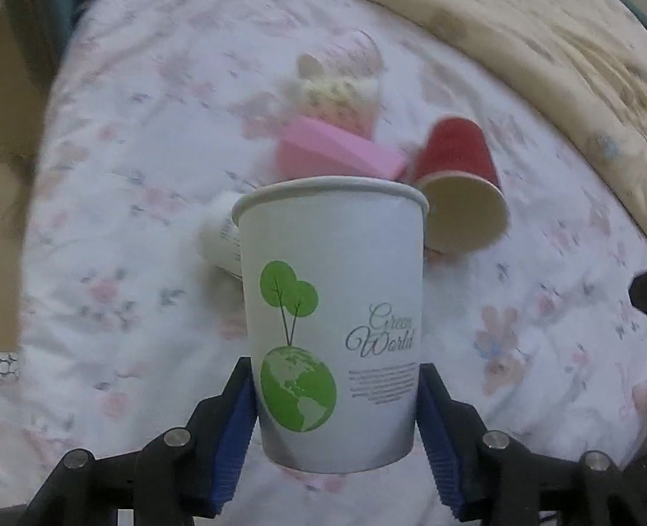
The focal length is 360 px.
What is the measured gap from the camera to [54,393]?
0.589 ft

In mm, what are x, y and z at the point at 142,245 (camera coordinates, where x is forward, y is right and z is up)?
(251, -139, 15)

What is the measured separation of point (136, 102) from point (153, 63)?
2.89 inches

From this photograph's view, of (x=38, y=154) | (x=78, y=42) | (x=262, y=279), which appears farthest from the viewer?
(x=78, y=42)

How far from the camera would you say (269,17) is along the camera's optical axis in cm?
41.0

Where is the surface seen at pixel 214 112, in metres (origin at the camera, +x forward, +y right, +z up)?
(0.322, -0.108, 0.149)

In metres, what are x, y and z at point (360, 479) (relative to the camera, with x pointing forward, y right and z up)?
(0.209, 0.024, -0.145)

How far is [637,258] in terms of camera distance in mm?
341

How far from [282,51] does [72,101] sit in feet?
0.831

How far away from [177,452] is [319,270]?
56mm

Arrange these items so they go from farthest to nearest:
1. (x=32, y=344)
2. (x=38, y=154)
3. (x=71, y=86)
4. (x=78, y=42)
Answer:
(x=78, y=42)
(x=71, y=86)
(x=38, y=154)
(x=32, y=344)

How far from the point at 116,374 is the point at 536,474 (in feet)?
0.791

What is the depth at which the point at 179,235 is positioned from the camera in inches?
10.36

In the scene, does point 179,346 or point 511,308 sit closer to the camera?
point 179,346

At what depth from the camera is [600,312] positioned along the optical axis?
304mm

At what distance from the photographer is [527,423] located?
23.9 centimetres

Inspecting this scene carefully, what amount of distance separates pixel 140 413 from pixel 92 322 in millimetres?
74

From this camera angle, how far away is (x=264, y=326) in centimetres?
9.6

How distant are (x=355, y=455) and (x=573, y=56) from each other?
70.8cm

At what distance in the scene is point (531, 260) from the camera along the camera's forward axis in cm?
32.1

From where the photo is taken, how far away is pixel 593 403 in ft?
0.824

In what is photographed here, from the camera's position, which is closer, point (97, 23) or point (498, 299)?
point (498, 299)
